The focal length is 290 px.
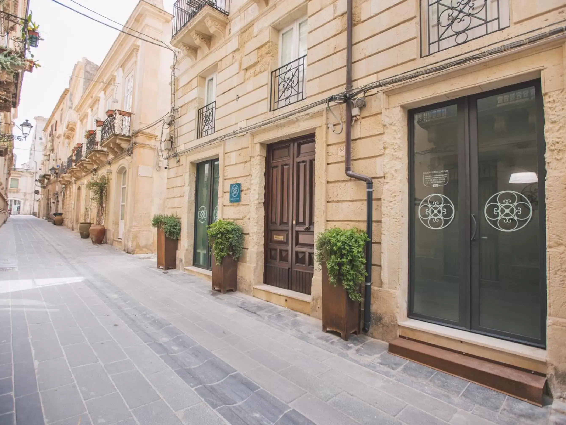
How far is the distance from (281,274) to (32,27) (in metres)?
8.35

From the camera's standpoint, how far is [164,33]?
38.5ft

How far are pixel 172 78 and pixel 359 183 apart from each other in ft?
25.1

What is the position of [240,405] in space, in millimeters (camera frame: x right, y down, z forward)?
(-342, 1562, 2361)

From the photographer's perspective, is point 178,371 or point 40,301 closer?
point 178,371

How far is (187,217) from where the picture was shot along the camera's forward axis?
7.83 meters

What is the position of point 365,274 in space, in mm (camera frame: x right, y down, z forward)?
(1062, 790, 3691)

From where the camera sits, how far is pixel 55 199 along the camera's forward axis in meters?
29.4

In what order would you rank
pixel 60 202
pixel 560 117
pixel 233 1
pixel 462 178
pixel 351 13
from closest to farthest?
pixel 560 117 → pixel 462 178 → pixel 351 13 → pixel 233 1 → pixel 60 202

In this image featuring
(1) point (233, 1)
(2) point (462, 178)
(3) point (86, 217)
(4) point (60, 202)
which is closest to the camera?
(2) point (462, 178)

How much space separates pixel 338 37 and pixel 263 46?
197 centimetres

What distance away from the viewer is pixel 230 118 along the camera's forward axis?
6559mm

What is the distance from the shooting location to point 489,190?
10.3 ft

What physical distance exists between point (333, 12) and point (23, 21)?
753 centimetres

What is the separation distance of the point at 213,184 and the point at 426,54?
538cm

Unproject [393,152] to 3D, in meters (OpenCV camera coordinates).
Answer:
(1.44, -0.78, 3.71)

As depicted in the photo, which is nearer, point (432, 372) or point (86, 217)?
point (432, 372)

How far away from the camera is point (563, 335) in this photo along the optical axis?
2414 millimetres

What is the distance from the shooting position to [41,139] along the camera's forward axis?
49.4 metres

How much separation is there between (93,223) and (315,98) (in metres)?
16.3

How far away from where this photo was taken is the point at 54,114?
33180mm

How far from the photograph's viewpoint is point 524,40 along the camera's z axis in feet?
8.91

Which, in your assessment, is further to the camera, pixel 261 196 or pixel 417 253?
pixel 261 196
